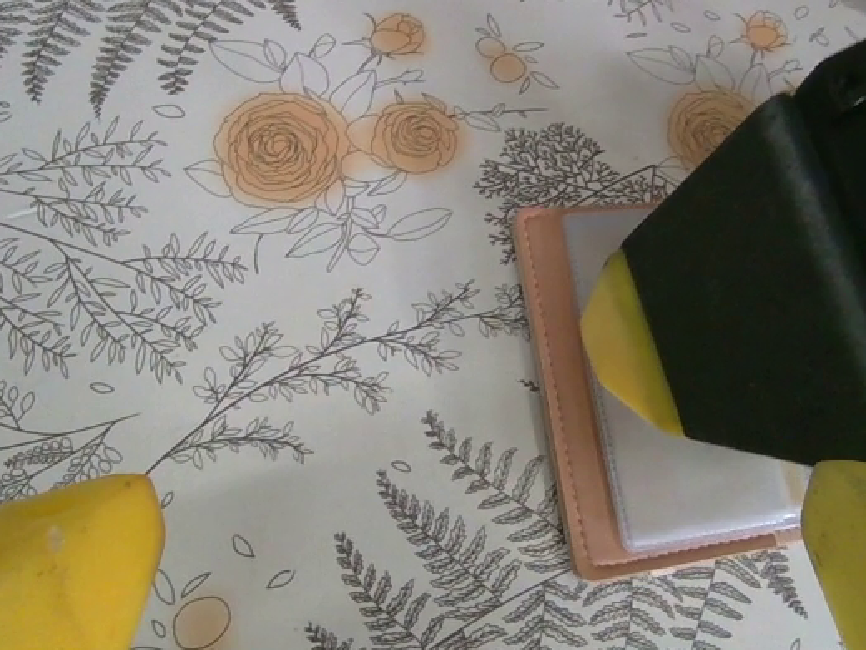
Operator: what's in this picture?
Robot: A black and yellow gripper is over a flat tan item with a clear plastic cover, lying on a white surface printed with ferns, leafy branches and orange roses.
Operator: need to line the fingers up with the card holder at pixel <551, 414>, which way, left or right?
Robot: right
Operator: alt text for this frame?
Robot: Gripper with yellow fingertips over a tan-edged flat item with a clear sleeve on a floral-printed surface.
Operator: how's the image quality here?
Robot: Fairly soft and a bit dim, but the printed pattern is still easy to make out.
